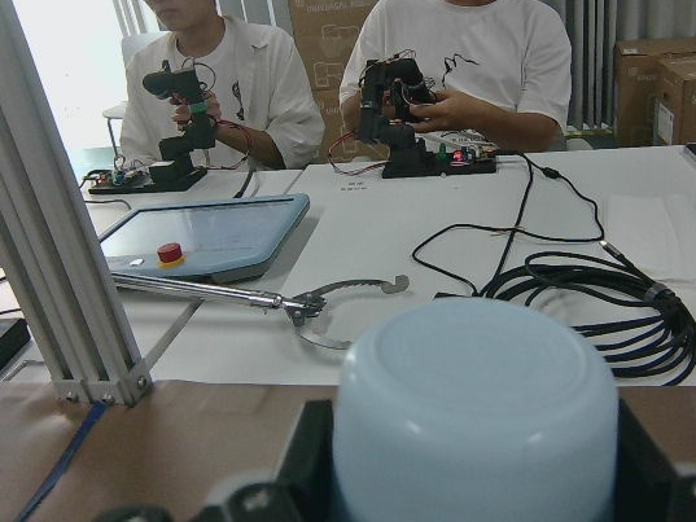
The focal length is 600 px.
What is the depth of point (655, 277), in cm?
68.2
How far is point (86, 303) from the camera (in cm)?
42.2
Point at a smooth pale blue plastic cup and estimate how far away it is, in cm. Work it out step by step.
Position in the image: (476, 408)
Opposite edges: (336, 409), (617, 409)
Size in pixels = 617 - 336 = 281 px
Real size ≈ 5.6 cm
Distance = focal length × real size / size in pixels = 600 × 5.6 / 281 = 12.0 cm
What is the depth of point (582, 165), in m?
1.011
